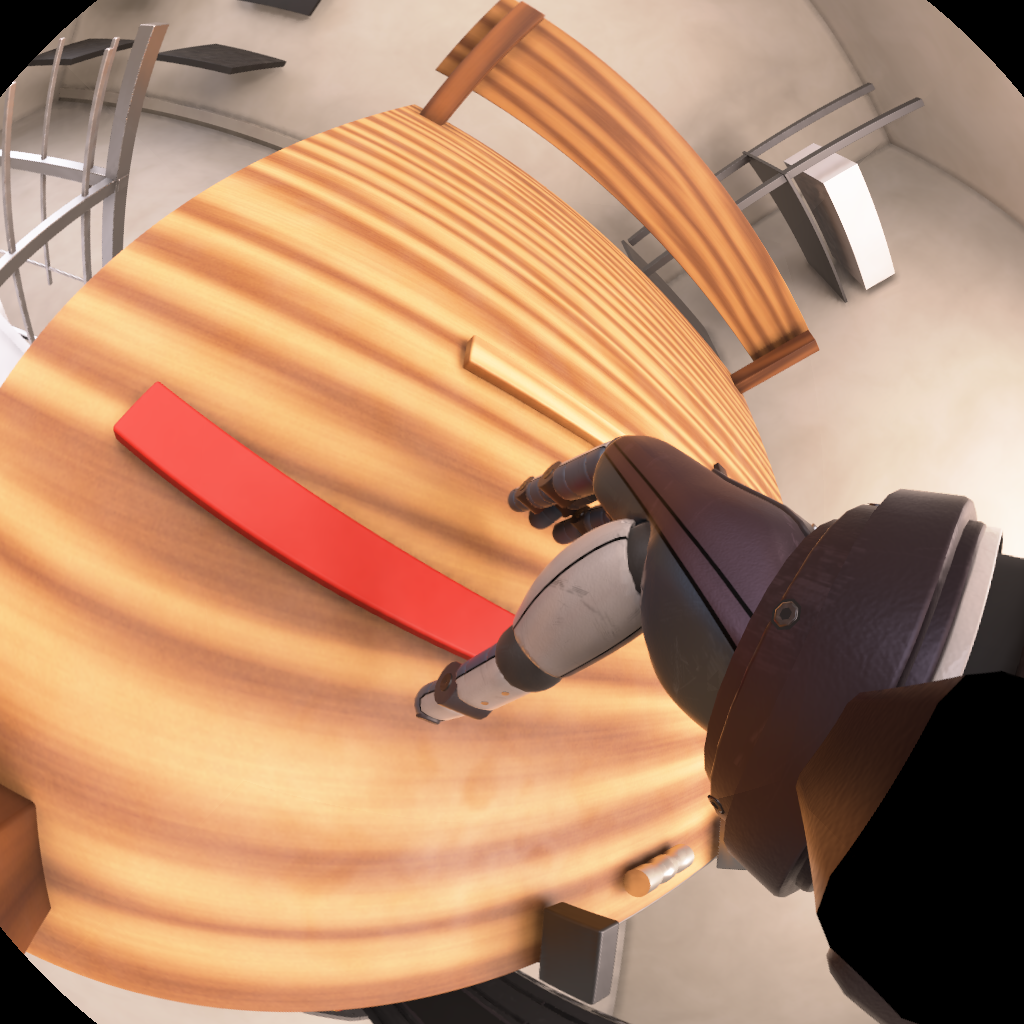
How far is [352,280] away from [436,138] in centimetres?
49.9

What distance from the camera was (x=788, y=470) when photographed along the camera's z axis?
1.23m

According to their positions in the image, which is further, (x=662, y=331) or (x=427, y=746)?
(x=662, y=331)

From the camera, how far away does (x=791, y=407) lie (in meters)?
1.27

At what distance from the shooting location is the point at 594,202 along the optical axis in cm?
166.6

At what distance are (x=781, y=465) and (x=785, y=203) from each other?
3.542ft

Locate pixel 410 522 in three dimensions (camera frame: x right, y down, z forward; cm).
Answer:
(-4.8, 0.5, 18.5)

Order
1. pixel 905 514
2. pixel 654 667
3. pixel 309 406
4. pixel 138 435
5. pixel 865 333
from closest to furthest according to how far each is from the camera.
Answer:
pixel 905 514 < pixel 654 667 < pixel 138 435 < pixel 309 406 < pixel 865 333

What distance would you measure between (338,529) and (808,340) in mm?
1251

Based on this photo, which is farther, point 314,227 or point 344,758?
point 314,227

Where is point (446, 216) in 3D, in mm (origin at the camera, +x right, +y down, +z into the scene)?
(-67, -304, 327)

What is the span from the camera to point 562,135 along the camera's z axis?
54.5 centimetres

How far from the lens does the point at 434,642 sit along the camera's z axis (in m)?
0.16

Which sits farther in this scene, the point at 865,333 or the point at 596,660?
the point at 865,333

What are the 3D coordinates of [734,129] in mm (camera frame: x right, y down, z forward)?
(1137, -1954, 1112)

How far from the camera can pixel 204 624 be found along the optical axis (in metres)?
0.11

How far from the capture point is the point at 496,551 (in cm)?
21.3

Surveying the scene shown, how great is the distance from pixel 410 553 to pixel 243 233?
23.4 cm

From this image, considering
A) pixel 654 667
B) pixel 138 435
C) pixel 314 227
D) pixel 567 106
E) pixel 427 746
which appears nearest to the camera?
pixel 654 667

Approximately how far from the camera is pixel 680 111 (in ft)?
3.63

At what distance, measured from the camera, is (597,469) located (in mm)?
109

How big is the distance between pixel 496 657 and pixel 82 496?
16.6cm

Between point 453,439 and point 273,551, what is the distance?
0.397 feet
